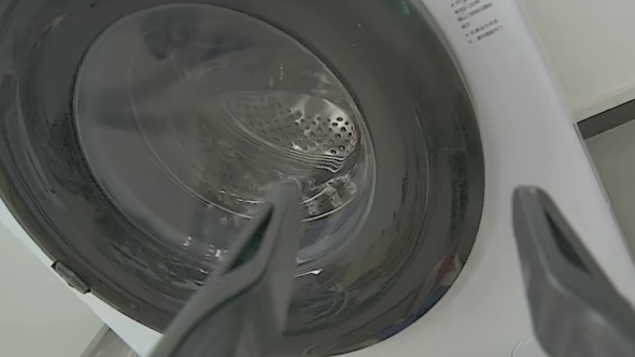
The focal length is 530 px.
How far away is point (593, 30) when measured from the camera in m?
0.934

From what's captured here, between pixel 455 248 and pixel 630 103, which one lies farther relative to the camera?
pixel 630 103

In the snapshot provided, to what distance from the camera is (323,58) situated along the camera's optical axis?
0.433m

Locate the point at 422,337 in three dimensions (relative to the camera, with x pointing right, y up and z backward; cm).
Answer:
(12.0, -18.3, -60.4)

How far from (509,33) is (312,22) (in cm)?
15.4

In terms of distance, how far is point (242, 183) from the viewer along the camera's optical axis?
59.8 cm

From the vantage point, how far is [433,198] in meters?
0.456

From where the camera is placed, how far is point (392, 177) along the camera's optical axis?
0.475 m

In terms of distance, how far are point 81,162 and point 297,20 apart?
0.303m

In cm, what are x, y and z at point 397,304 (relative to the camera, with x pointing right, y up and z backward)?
(7.9, -12.5, -52.3)

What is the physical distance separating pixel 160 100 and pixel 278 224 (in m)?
0.483

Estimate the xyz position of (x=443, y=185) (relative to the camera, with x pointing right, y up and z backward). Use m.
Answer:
(0.107, -0.006, -0.443)

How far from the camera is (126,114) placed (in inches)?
22.64

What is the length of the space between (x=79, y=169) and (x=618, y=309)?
59.0cm

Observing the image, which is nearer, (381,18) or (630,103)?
(381,18)

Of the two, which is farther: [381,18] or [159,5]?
[159,5]

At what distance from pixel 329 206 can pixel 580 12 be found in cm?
67.9

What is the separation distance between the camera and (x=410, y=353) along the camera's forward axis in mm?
623

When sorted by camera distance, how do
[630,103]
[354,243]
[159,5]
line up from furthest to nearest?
[630,103] > [354,243] > [159,5]

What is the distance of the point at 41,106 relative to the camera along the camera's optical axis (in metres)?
0.538

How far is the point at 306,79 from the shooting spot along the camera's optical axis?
499mm

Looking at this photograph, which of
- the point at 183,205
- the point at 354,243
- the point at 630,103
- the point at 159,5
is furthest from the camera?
the point at 630,103

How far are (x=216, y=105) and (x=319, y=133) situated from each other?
0.104 meters
